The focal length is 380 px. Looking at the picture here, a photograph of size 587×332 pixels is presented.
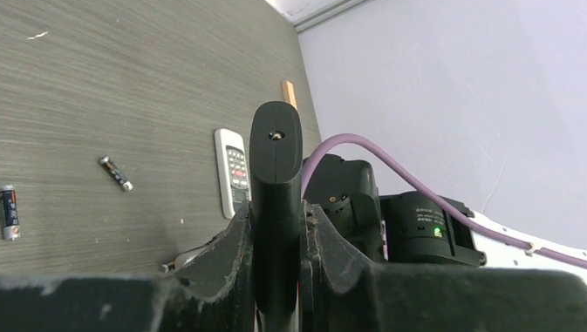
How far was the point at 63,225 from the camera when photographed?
32.4 cm

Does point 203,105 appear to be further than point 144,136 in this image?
Yes

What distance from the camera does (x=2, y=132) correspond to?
301mm

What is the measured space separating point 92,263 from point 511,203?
2.506 feet

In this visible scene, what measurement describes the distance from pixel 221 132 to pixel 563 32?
0.723 metres

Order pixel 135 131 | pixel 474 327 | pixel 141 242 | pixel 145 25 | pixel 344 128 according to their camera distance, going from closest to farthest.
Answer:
pixel 474 327 → pixel 141 242 → pixel 135 131 → pixel 145 25 → pixel 344 128

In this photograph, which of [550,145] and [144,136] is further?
[550,145]

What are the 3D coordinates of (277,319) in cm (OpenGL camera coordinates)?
(-0.5, -4.9, -12.2)

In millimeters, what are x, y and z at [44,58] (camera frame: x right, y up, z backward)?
(-236, 102, -350)

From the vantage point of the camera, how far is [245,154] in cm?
61.6

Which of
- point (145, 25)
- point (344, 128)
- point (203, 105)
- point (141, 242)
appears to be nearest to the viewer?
point (141, 242)

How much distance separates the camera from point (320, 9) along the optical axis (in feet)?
3.265

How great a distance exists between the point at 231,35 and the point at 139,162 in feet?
1.184

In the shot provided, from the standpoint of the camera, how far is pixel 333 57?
3.259 ft

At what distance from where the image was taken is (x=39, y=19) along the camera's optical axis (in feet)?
1.170

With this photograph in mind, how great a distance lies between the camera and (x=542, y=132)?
760 mm

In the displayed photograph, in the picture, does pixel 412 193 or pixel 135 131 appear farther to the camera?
pixel 135 131

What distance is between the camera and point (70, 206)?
0.334m

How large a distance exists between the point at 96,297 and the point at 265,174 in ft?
0.212

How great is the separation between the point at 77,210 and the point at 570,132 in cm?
85.0

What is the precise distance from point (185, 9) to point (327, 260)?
23.06 inches

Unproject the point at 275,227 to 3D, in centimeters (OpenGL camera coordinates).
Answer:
(-0.5, -1.7, -10.2)

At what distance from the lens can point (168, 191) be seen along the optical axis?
0.444m
